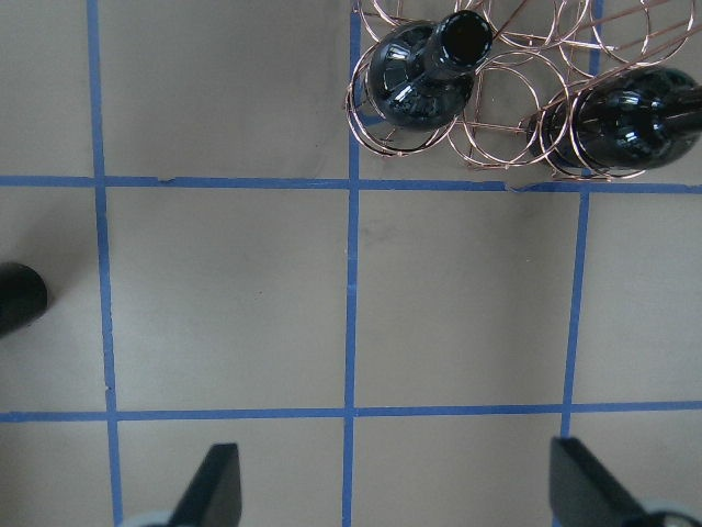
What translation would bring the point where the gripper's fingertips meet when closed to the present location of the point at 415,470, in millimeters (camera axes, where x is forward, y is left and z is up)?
(390, -52, -168)

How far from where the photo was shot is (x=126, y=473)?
0.529 meters

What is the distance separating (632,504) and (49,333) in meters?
0.536

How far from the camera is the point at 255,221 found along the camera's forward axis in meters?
0.498

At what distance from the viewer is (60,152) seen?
0.477 m

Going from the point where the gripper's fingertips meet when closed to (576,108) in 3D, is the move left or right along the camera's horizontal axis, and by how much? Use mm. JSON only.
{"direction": "right", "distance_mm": 160}

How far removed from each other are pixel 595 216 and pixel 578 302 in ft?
0.298

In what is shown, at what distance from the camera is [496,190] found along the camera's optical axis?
0.510 m

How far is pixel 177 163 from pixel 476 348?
35.4 cm

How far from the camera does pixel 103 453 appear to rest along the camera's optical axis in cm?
52.4

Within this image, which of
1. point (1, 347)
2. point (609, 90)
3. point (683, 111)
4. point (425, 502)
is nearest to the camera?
point (683, 111)

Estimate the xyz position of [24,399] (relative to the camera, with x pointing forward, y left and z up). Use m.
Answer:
(0.510, 0.337, -0.140)

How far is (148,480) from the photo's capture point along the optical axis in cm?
53.2

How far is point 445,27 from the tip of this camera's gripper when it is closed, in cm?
19.4

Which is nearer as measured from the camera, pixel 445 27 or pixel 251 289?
pixel 445 27

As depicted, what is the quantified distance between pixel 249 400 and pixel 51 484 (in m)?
0.226

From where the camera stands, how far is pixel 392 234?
1.671 ft

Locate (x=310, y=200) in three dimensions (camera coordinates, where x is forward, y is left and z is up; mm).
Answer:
(499, 46, 59)

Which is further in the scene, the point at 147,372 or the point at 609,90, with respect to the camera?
the point at 147,372

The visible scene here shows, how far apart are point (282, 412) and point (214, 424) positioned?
0.234ft

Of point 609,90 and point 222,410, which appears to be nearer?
point 609,90

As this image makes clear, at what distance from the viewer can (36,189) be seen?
1.575 ft

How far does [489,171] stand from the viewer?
507 millimetres

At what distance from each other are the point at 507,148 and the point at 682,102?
19.9 centimetres

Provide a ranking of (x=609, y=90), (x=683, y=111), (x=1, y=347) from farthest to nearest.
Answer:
1. (x=1, y=347)
2. (x=609, y=90)
3. (x=683, y=111)

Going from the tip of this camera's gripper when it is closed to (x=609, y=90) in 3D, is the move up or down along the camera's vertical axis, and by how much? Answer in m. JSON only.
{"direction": "up", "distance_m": 0.184}

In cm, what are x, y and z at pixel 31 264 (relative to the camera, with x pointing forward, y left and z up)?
(49.0, 31.7, -0.4)
